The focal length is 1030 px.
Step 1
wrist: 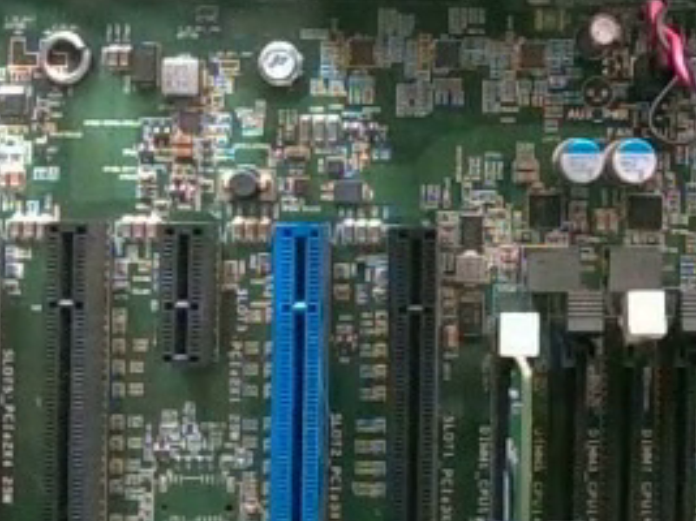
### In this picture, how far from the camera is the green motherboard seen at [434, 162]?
The green motherboard seen at [434, 162] sits 7.5 inches from the camera.

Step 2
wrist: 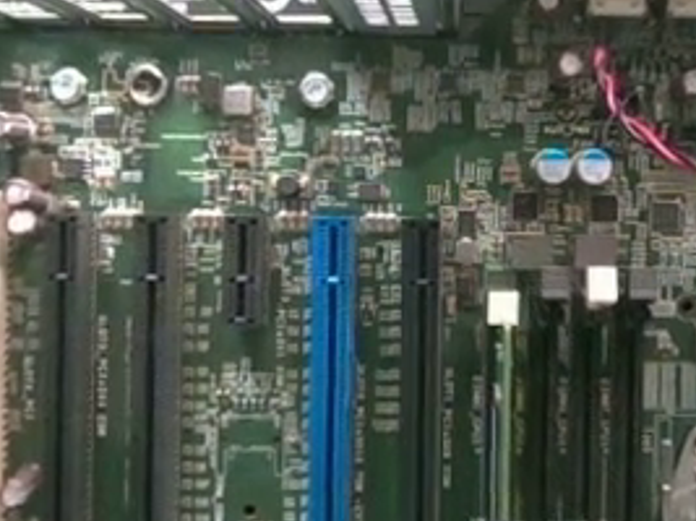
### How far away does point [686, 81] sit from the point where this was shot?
Point [686, 81] appears at a camera distance of 8.8 inches.

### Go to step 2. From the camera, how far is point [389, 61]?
The camera's distance to point [389, 61] comes out to 9.5 inches.

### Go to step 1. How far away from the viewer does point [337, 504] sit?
The camera sees point [337, 504] at a depth of 7.7 inches.

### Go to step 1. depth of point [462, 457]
The picture puts point [462, 457] at a depth of 7.6 inches.

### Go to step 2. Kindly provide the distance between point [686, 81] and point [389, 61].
The direct distance between point [686, 81] and point [389, 61] works out to 2.7 inches.

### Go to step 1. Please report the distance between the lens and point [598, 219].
The range from the camera to point [598, 219] is 7.4 inches.

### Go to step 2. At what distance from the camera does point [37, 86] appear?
The estimated depth of point [37, 86] from the camera is 9.9 inches.

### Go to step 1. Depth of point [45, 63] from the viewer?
In camera coordinates, point [45, 63] has a depth of 7.7 inches.

